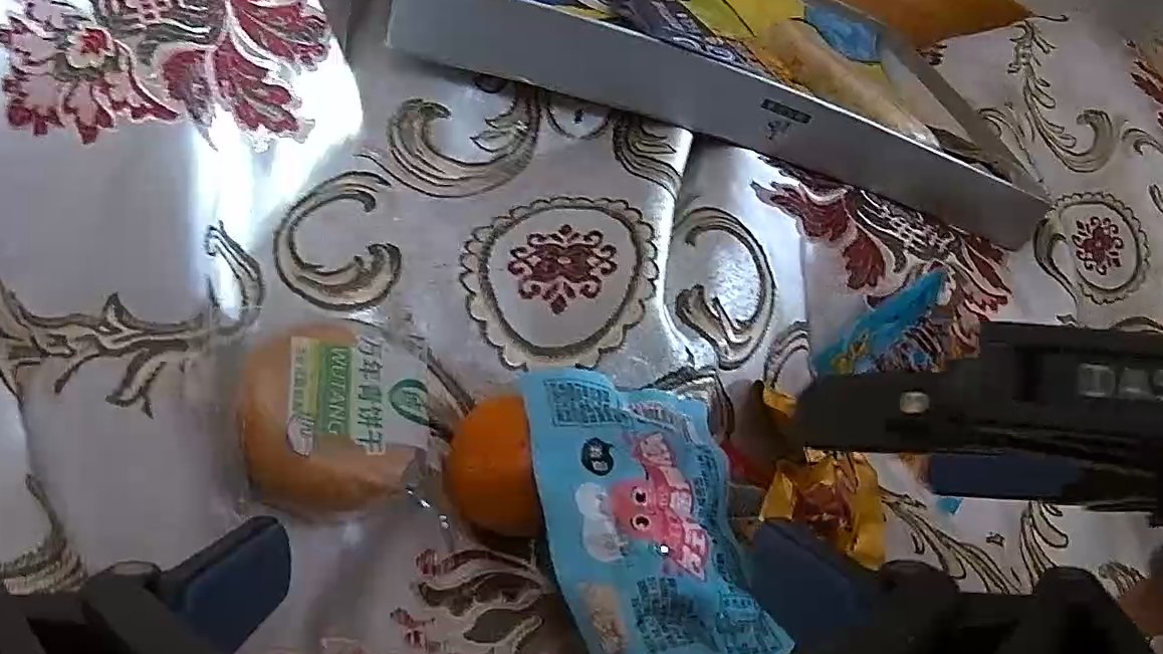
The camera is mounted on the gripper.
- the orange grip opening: 2 centimeters.
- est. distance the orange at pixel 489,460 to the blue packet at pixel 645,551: 5 centimeters.
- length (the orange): 3 centimeters.
